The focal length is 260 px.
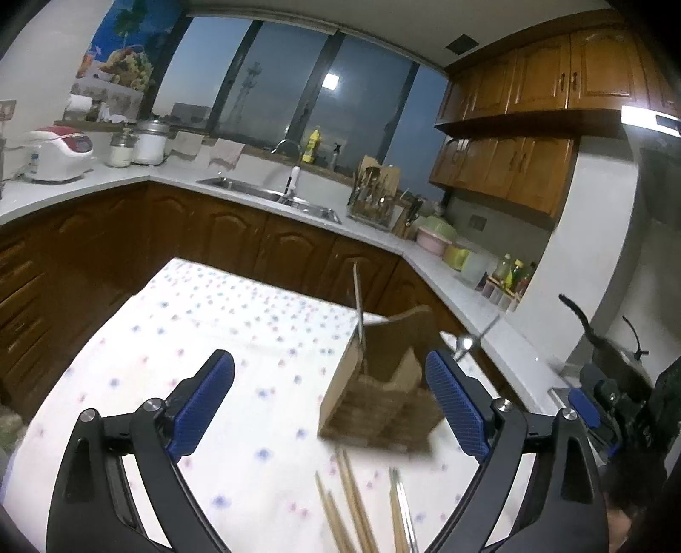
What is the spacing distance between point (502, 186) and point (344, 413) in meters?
1.273

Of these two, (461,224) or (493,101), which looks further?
(461,224)

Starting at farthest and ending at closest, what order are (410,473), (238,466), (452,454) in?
1. (452,454)
2. (410,473)
3. (238,466)

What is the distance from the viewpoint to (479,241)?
4.926ft

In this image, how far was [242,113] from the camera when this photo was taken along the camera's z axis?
160.3 centimetres

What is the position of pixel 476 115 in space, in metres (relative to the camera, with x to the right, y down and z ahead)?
(0.853, -0.941, 1.110)

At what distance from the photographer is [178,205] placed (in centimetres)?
116.1

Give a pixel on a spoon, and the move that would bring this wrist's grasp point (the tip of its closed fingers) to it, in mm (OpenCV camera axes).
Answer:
(466, 343), offset (182, 49, 174)

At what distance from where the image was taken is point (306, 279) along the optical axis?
138.4 cm

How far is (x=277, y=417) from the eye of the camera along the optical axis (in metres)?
0.299

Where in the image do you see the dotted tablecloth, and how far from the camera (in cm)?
[221,323], 42.4 cm

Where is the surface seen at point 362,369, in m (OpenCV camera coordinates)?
(0.039, 0.103, 0.285)

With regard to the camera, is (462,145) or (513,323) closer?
(513,323)

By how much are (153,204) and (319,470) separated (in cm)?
142.6

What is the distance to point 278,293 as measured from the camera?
0.592 metres

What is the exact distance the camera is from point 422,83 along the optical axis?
1.571m

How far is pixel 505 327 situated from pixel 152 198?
1.739m

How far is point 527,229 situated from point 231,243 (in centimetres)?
159.4

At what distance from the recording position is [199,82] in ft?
4.712
